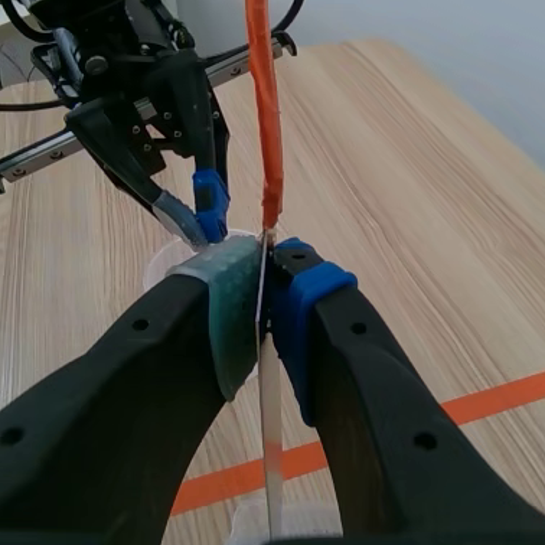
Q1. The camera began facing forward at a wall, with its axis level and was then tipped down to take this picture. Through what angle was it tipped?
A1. 43°.

